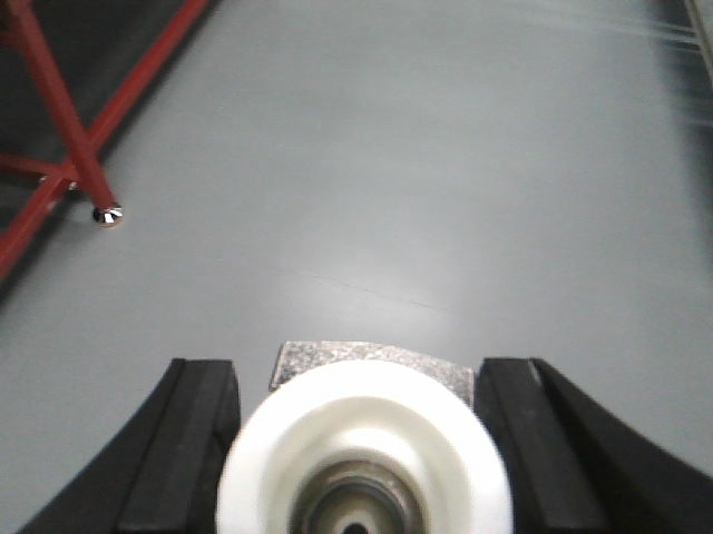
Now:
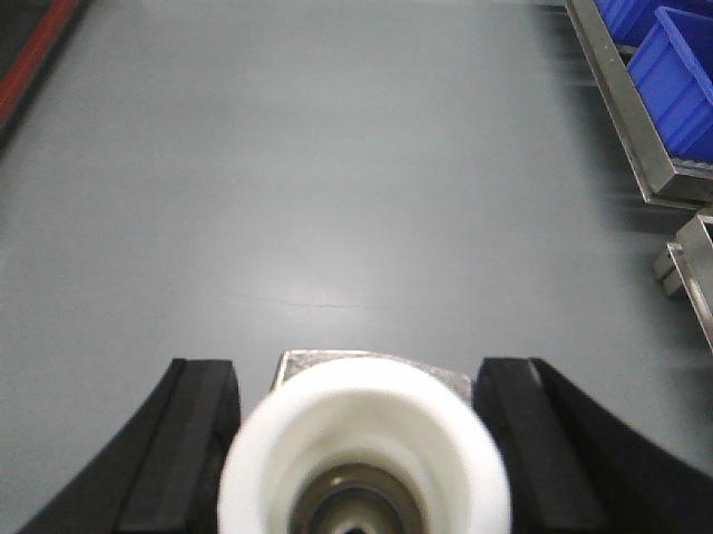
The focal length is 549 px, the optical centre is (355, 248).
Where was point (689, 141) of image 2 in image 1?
out of view
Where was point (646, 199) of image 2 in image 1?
out of view
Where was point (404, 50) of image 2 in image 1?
[519, 69]
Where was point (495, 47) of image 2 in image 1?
[612, 75]
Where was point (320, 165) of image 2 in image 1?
[422, 168]
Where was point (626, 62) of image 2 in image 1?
out of view
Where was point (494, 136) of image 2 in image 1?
[601, 163]
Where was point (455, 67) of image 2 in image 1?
[568, 90]
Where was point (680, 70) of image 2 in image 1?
out of view
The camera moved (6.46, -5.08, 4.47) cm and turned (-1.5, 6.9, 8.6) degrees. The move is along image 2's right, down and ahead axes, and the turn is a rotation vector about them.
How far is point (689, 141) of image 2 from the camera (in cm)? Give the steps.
Match in image 1: out of view, so can't triangulate
Depth ~ 123.1 cm
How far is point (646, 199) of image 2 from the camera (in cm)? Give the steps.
Match in image 1: out of view, so can't triangulate
Depth ~ 126.4 cm
